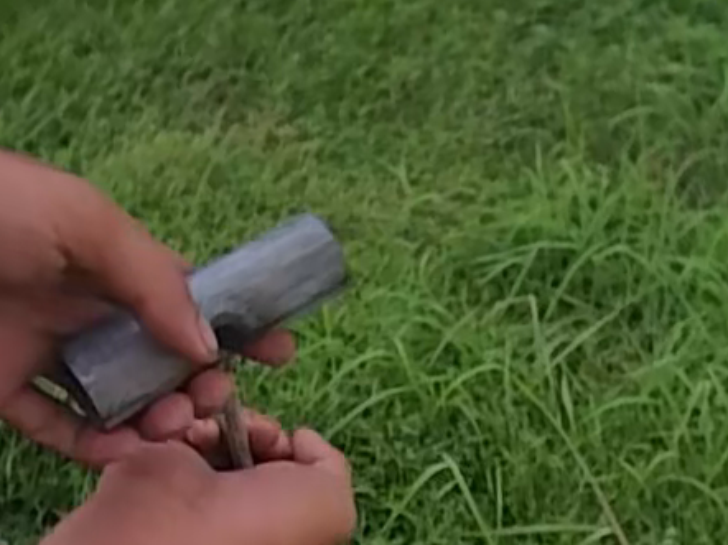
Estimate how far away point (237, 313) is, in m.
0.336
